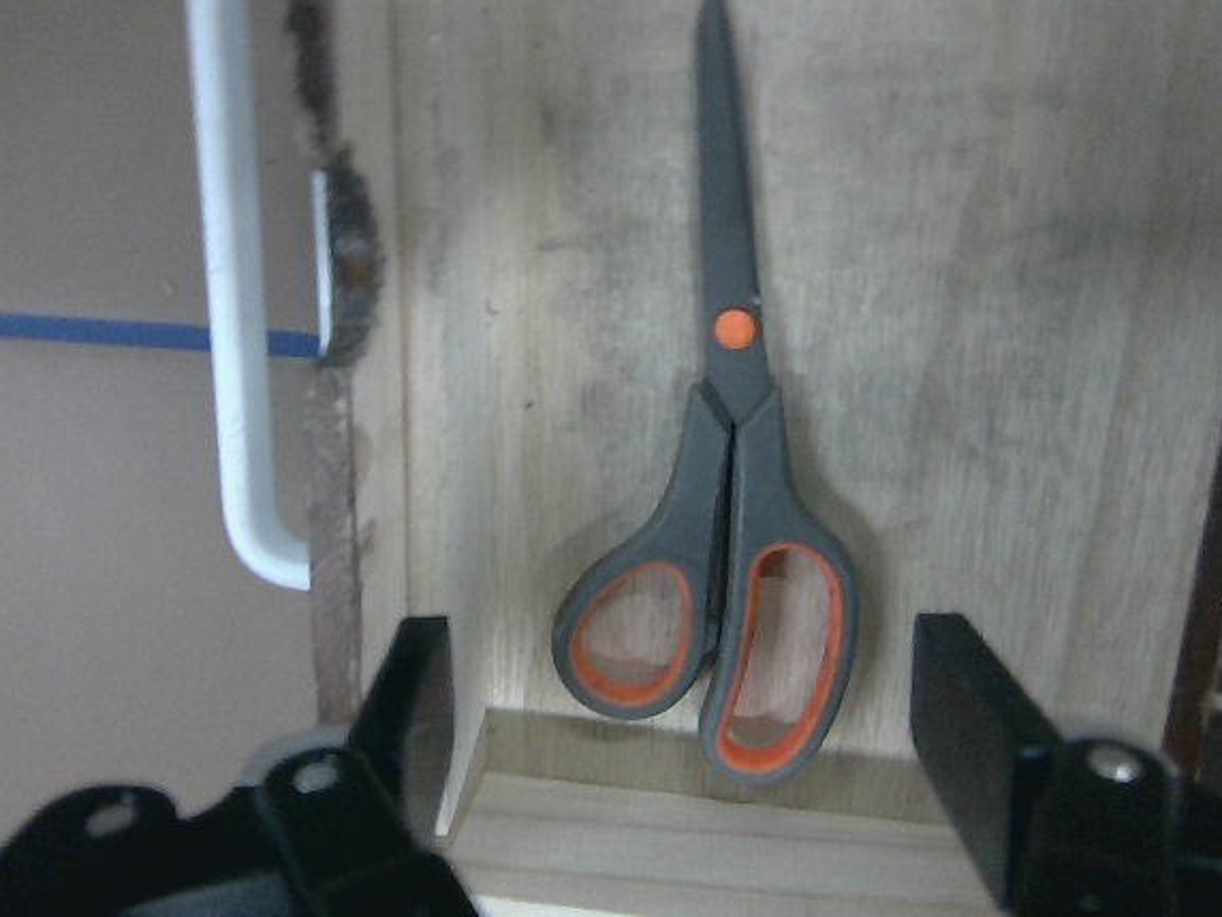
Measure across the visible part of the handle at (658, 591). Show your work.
Actual span ≈ 7.6 cm
Edges: (588, 707), (725, 482)
Apparent span = √((725 − 588)² + (707 − 482)²) = 263 px
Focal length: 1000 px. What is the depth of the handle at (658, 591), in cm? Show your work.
Depth = focal length × actual span ÷ apparent span = 1000 × 7.6 ÷ 263 = 28.9 cm
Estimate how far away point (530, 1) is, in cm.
24.8
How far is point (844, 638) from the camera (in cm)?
26.9
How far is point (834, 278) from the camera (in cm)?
25.5
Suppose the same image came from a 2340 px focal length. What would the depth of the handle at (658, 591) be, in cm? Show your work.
Depth = focal length × actual span ÷ apparent span = 2340 × 7.6 ÷ 263 = 67.6 cm
